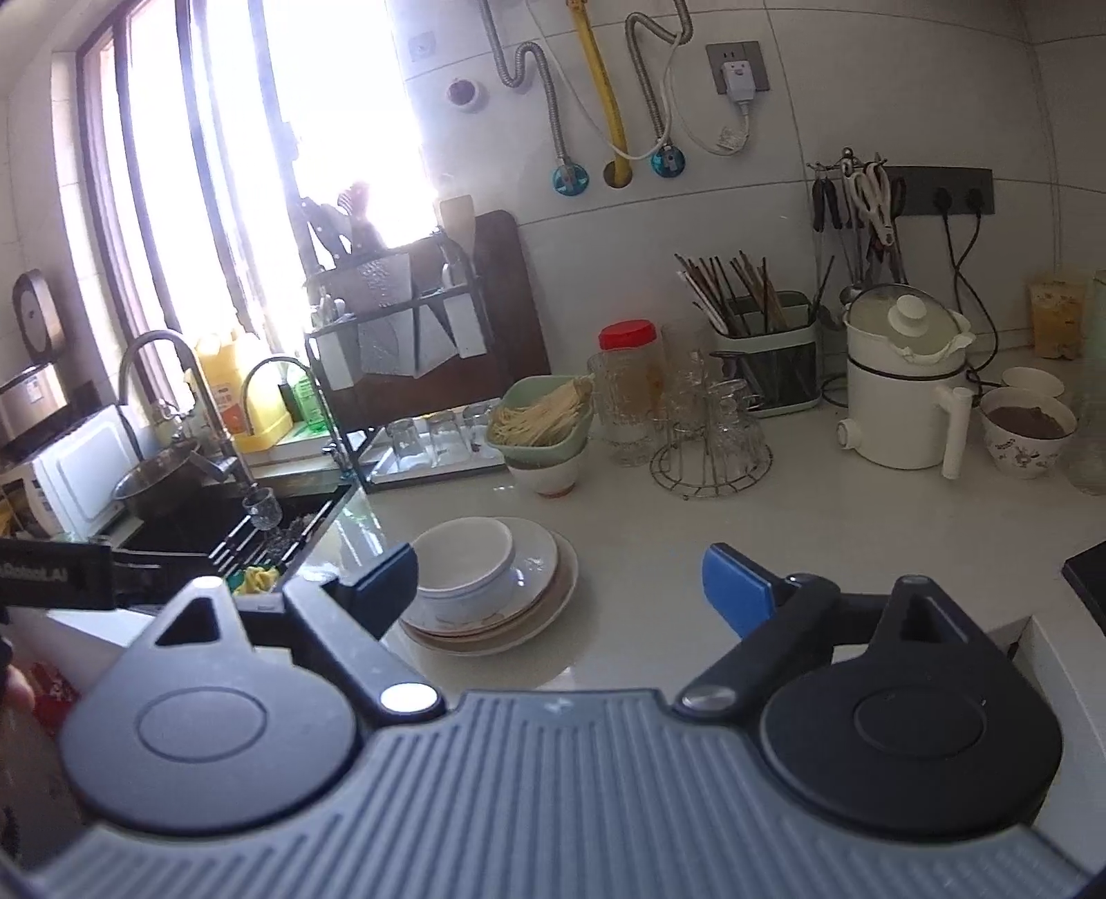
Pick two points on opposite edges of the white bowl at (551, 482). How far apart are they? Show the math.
True size ≈ 8.2 cm
Opposite edges: (517, 481), (578, 473)
Size in pixels = √((578 - 517)² + (481 - 473)²) = 62 px
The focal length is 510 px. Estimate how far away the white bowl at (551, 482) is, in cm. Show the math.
Distance = focal length · true size / size in pixels = 510 · 8.2 / 62 = 67.5 cm
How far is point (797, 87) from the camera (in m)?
0.629
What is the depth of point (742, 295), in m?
0.731
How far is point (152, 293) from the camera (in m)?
1.046
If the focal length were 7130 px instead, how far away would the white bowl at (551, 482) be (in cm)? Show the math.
Distance = focal length · true size / size in pixels = 7130 · 8.2 / 62 = 943.0 cm
